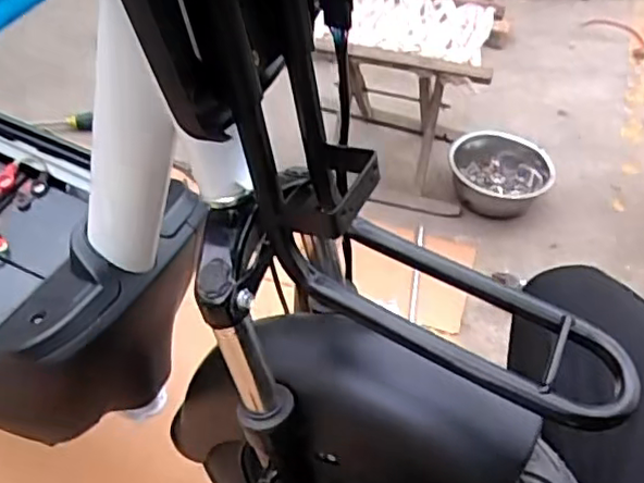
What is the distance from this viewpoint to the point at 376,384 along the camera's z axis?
49.4 cm

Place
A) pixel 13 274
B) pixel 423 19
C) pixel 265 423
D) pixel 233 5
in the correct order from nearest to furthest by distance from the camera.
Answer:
pixel 233 5 → pixel 265 423 → pixel 13 274 → pixel 423 19

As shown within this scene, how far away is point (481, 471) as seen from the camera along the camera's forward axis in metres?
0.474

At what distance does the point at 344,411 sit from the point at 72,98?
0.957m

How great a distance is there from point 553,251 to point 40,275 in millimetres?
812

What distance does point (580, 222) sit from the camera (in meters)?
1.174

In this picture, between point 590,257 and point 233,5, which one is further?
point 590,257

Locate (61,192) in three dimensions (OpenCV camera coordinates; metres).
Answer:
(-0.266, -0.051, 0.695)

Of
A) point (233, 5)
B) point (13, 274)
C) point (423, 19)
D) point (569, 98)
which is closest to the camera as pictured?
point (233, 5)

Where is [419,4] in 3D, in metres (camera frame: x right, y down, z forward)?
(0.162, -0.393, 1.130)

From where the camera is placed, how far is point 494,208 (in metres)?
1.144

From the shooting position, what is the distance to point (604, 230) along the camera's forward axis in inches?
46.10

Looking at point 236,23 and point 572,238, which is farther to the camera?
point 572,238

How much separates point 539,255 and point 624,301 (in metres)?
0.424

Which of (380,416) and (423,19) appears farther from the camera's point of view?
(423,19)

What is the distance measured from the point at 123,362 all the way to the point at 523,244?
73.0cm

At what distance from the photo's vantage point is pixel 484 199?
1.138 metres

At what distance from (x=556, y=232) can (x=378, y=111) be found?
39.9 centimetres

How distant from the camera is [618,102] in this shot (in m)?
1.518

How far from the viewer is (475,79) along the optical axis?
994mm

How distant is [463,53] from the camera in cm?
104.5

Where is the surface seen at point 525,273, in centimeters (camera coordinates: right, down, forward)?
(32.2, 5.1, 107.5)

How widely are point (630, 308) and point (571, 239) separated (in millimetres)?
470
